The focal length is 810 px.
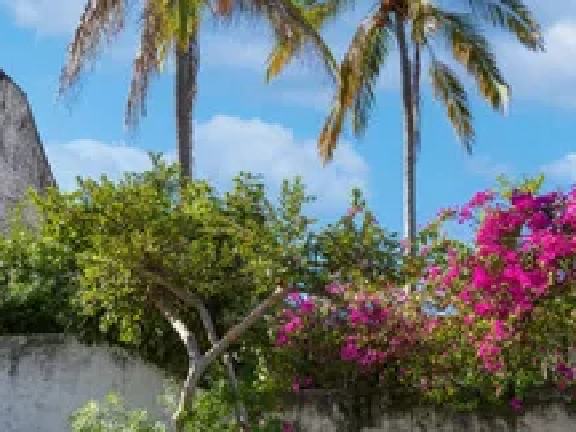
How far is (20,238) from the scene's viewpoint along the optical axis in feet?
41.7

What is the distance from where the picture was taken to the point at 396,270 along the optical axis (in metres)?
8.89

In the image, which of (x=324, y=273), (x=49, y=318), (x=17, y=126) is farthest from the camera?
(x=17, y=126)

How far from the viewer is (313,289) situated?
8.61 metres

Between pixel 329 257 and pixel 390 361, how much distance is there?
60.3 inches

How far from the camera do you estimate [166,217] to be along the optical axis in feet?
29.0

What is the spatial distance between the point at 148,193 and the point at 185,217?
466mm

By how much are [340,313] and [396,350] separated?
791 millimetres

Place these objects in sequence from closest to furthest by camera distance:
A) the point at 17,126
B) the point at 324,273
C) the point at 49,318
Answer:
the point at 324,273 < the point at 49,318 < the point at 17,126

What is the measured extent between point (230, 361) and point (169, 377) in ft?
3.71

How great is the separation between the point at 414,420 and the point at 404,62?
9597 mm

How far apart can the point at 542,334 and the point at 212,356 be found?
137 inches

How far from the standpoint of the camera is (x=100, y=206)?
8951mm

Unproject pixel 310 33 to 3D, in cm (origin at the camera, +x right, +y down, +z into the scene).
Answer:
(42, -311, 1449)

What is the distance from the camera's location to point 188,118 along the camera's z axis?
1375 cm

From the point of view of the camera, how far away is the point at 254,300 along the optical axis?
9.48 m

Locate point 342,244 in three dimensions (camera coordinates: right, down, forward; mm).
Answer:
(578, 313, 8465)

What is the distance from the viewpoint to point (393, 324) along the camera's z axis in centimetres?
899

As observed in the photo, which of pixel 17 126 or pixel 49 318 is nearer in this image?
pixel 49 318

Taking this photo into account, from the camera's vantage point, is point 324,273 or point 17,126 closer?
point 324,273

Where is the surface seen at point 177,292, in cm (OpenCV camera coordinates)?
(-122, 87, 906)

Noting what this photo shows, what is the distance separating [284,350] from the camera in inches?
379
